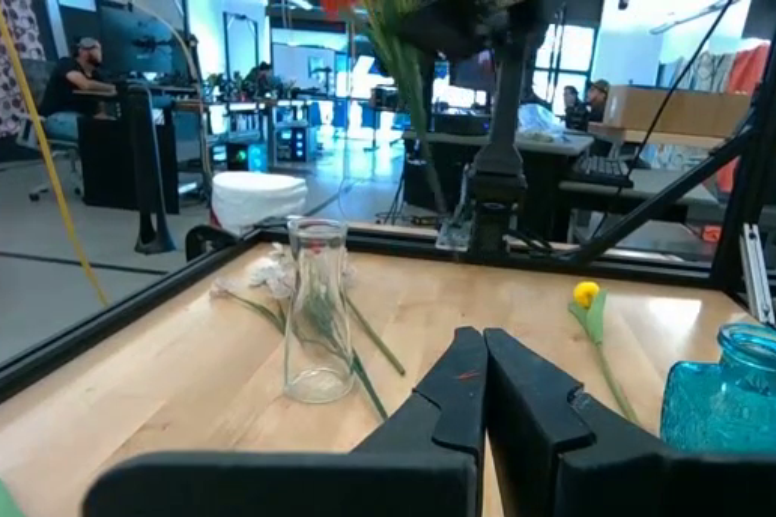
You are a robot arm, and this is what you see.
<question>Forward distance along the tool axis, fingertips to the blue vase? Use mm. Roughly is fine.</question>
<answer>125mm.</answer>
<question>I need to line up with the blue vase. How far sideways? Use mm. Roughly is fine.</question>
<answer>150mm to the right.</answer>
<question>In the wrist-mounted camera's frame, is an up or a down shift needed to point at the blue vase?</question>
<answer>Down.</answer>
